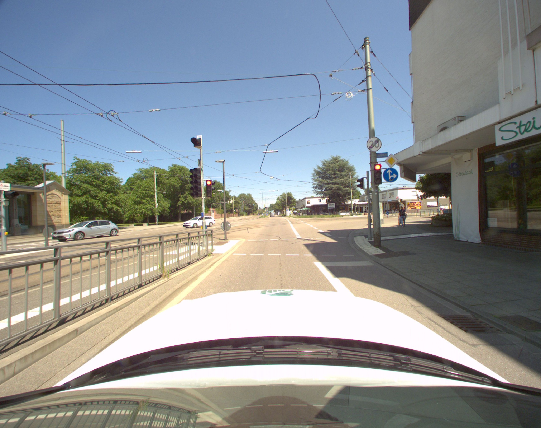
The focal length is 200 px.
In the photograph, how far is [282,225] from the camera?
24242 mm

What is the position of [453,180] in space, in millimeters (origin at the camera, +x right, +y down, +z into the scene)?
(6974, -1237, 7873)

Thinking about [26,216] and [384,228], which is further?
[26,216]

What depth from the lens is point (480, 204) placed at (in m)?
6.98

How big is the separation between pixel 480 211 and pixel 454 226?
1086 mm

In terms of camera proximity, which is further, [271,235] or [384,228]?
[384,228]

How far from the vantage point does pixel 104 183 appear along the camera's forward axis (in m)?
27.4

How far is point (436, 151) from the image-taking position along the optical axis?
283 inches

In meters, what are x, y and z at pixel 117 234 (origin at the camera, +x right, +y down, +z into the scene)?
(-13.68, 1.85, 17.66)

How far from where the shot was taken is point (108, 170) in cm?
2821

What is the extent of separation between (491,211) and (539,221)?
136cm

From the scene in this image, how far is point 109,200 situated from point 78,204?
3.10 metres

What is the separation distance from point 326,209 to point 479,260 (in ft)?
212

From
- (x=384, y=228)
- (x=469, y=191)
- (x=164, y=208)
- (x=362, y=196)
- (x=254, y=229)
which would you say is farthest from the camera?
(x=362, y=196)

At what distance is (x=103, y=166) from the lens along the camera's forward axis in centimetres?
2775

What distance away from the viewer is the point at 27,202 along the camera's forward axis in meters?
18.7

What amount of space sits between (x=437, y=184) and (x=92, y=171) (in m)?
37.3

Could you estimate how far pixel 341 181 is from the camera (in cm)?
5849

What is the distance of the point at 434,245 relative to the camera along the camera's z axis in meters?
7.41

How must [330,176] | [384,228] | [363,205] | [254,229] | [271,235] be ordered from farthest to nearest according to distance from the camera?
[363,205] > [330,176] > [254,229] > [384,228] > [271,235]

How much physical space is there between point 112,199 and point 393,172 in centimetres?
3378

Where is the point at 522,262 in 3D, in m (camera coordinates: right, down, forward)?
(5.89, 1.15, 4.81)
